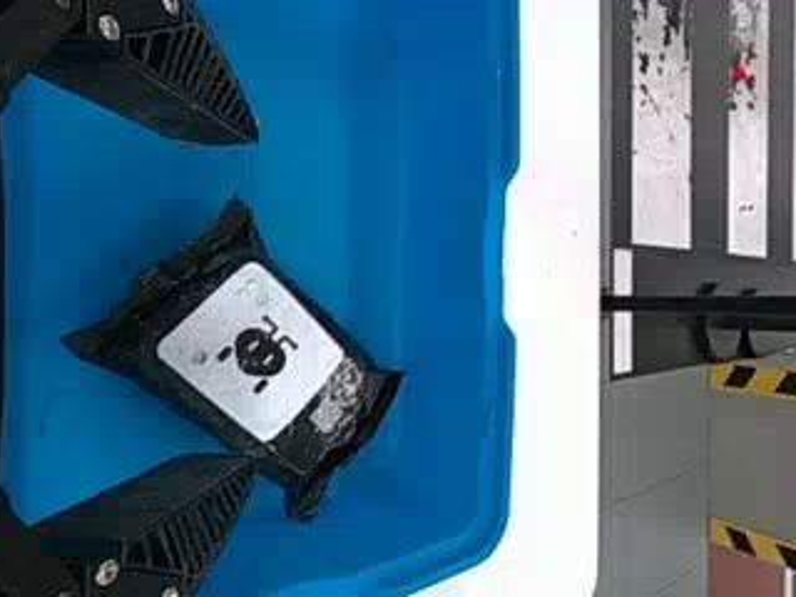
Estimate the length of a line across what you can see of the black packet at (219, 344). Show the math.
Real size ~ 12.3 cm
Endpoints: (150, 269), (335, 469)
Apparent size = sqrt((335 - 150)**2 + (469 - 269)**2) = 272 px
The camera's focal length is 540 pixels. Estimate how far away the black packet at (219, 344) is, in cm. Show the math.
Distance = focal length * real size / apparent size = 540 * 12.3 / 272 = 24.4 cm
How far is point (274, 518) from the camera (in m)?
0.263
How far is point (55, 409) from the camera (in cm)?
21.6
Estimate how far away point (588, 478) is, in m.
0.446
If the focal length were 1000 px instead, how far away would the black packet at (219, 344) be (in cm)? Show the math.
Distance = focal length * real size / apparent size = 1000 * 12.3 / 272 = 45.2 cm
